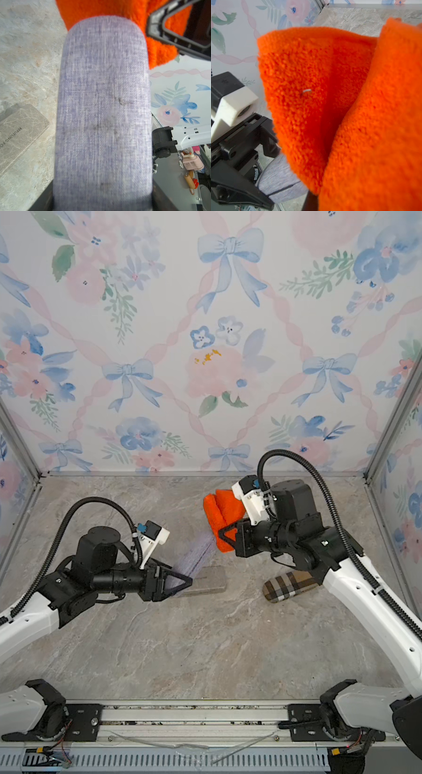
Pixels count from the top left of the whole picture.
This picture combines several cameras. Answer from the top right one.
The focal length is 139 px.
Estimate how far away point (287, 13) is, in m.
0.69
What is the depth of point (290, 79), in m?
0.06
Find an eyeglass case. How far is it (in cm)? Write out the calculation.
Pixel: (280, 183)
Endpoints: (267, 166), (290, 199)
Size in pixels = sqrt((290 - 267)^2 + (199 - 166)^2) = 40 px
Physical size: about 4.5 cm
Depth = focal length * physical size / size in pixels = 139 * 4.5 / 40 = 15.6 cm
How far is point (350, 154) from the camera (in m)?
0.06
